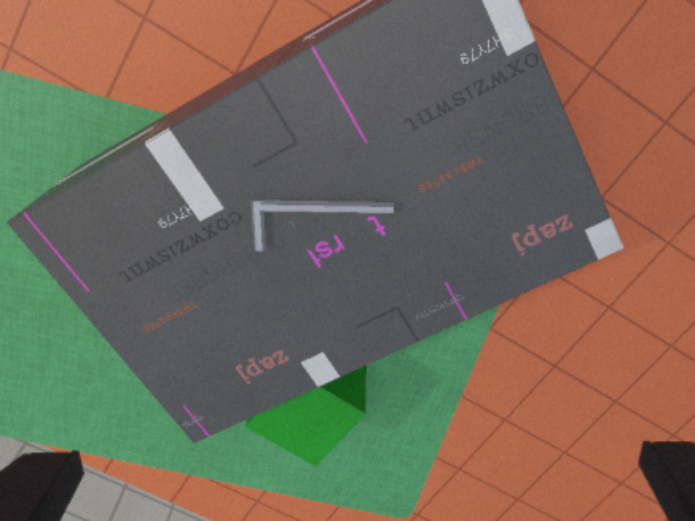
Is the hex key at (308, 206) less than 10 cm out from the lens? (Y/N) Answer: N.
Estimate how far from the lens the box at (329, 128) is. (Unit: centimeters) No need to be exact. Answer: Approximately 26 cm.
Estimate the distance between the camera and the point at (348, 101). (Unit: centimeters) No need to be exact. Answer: Approximately 25 cm.
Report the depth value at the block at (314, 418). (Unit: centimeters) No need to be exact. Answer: Approximately 36 cm.
